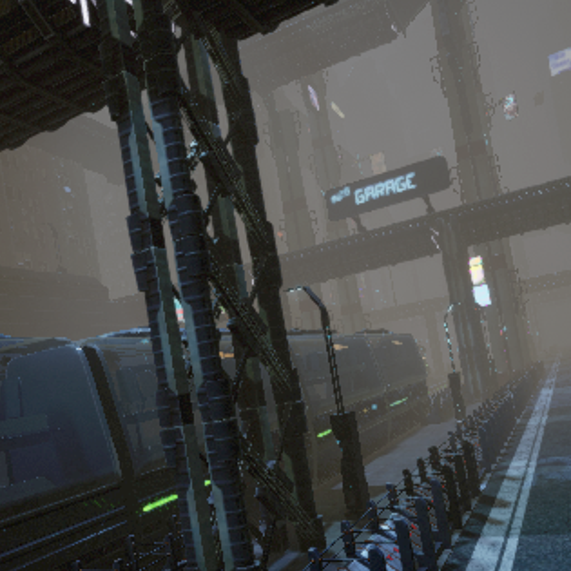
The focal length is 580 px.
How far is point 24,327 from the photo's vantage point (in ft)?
128

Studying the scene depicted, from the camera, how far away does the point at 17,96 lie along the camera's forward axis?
1266cm

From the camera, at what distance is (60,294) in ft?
142

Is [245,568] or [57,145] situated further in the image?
[57,145]

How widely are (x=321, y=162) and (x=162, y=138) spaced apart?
55.3 m

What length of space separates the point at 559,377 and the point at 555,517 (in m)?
37.9

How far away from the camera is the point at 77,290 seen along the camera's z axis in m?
44.5

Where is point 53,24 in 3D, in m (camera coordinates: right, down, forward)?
(-4.06, -4.48, 11.06)

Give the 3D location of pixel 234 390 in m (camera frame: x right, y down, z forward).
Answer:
(-0.84, 1.81, 9.56)

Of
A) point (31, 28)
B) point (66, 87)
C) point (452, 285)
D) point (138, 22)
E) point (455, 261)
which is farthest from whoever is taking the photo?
point (455, 261)

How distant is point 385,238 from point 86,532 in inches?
1247

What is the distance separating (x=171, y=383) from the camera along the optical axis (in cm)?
953

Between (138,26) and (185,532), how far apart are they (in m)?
8.38

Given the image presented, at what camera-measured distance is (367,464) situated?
2005 centimetres

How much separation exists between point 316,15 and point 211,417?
43.5m

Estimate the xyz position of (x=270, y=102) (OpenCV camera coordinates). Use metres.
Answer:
(-1.16, -15.60, 53.63)

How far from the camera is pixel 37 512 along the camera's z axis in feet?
27.8

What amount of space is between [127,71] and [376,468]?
14.3 m

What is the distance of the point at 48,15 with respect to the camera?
36.3 feet

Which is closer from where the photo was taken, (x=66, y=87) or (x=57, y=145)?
(x=66, y=87)

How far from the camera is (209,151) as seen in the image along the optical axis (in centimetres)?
1069

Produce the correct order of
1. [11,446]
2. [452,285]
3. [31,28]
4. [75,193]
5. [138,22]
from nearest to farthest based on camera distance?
[11,446], [138,22], [31,28], [452,285], [75,193]

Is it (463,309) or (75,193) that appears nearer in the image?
(463,309)
